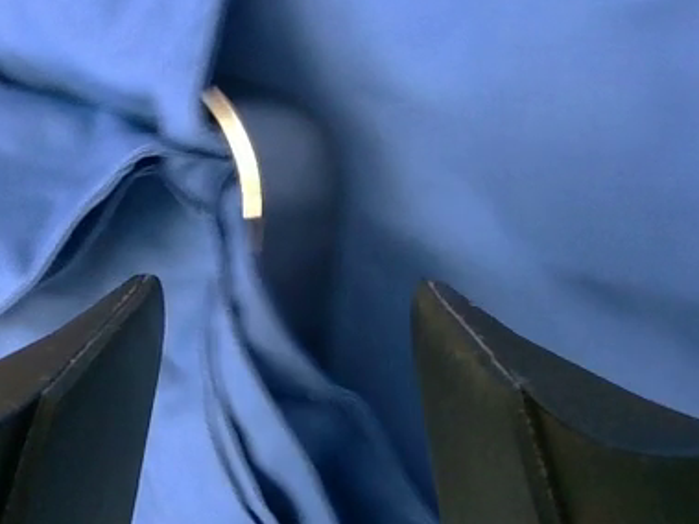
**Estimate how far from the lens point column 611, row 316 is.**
It's about 17.0 cm away.

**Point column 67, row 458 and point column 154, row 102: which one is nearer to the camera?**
Point column 67, row 458 is the nearer one.

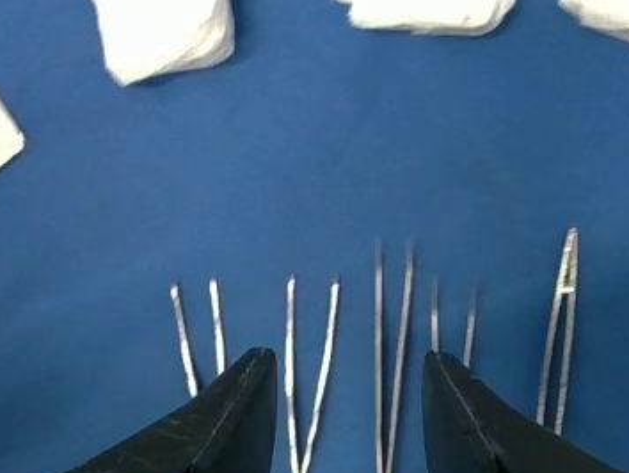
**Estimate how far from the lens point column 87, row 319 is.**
It's about 27.2 cm away.

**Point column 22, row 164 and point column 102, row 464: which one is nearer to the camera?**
Point column 102, row 464 is the nearer one.

